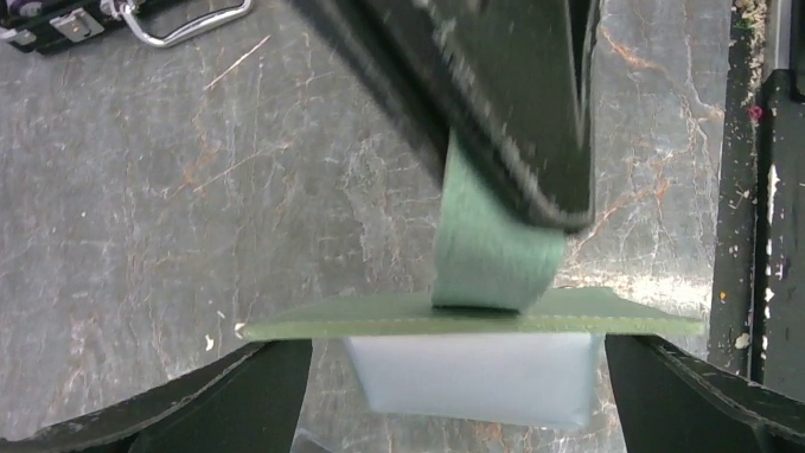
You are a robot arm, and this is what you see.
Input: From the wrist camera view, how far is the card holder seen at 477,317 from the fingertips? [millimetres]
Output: Measured from the fingertips, the card holder seen at 477,317 is 41 millimeters away.
